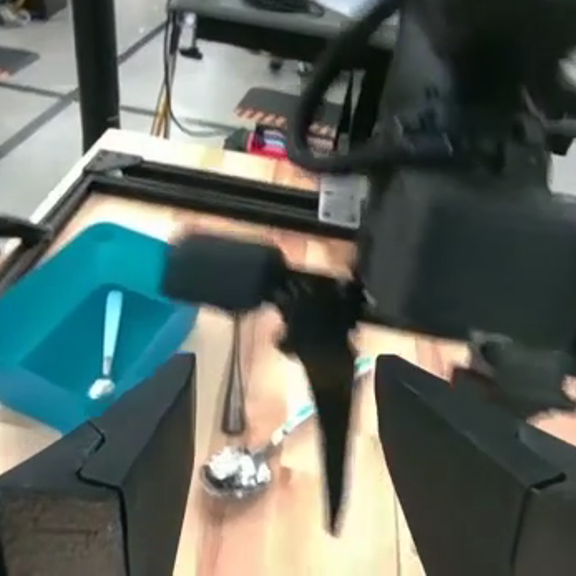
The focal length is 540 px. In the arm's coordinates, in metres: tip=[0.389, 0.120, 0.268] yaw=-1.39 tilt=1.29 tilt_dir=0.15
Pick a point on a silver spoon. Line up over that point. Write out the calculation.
Silver spoon: pixel (236, 470)
Where the gripper would land: below the picture
Gap right in the picture ≈ 0.013 m
Gap up in the picture ≈ 0.150 m
Picture right, in the arm's axes = (cos(yaw), sin(yaw)) = (cos(-1.39), sin(-1.39)) = (0.180, -0.984)
Picture up, in the arm's axes = (-sin(yaw), cos(yaw)) = (0.984, 0.180)
Move = gap right × picture right + gap up × picture up = 0.013 × (0.180, -0.984) + 0.150 × (0.984, 0.180) = (0.150, 0.014) m
Goal = tip + move = (0.389, 0.120) + (0.150, 0.014) = (0.539, 0.134) m
Length of the move = √(0.150² + 0.014²) = 0.151 m
Lined up already (within 0.02 m)? 0.151 ≥ 0.02, so no
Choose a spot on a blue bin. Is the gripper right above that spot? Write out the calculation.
Blue bin: pixel (32, 334)
Where the gripper would land: below the picture
Gap right in the picture ≈ -0.162 m
Gap up in the picture ≈ 0.264 m
Picture right, in the arm's axes = (cos(yaw), sin(yaw)) = (cos(-1.39), sin(-1.39)) = (0.180, -0.984)
Picture up, in the arm's axes = (-sin(yaw), cos(yaw)) = (0.984, 0.180)
Move = gap right × picture right + gap up × picture up = -0.162 × (0.180, -0.984) + 0.264 × (0.984, 0.180) = (0.231, 0.207) m
Goal = tip + move = (0.389, 0.120) + (0.231, 0.207) = (0.620, 0.327) m
Length of the move = √(0.231² + 0.207²) = 0.310 m
Lined up (within 0.02 m)? 0.310 ≥ 0.02, so no
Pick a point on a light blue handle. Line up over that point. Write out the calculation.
Light blue handle: pixel (113, 301)
Where the gripper would land: below the picture
Gap right in the picture ≈ -0.105 m
Gap up in the picture ≈ 0.322 m
Picture right, in the arm's axes = (cos(yaw), sin(yaw)) = (cos(-1.39), sin(-1.39)) = (0.180, -0.984)
Picture up, in the arm's axes = (-sin(yaw), cos(yaw)) = (0.984, 0.180)
Move = gap right × picture right + gap up × picture up = -0.105 × (0.180, -0.984) + 0.322 × (0.984, 0.180) = (0.298, 0.161) m
Goal = tip + move = (0.389, 0.120) + (0.298, 0.161) = (0.687, 0.281) m
Length of the move = √(0.298² + 0.161²) = 0.339 m
Lined up already (within 0.02 m)? 0.339 ≥ 0.02, so no
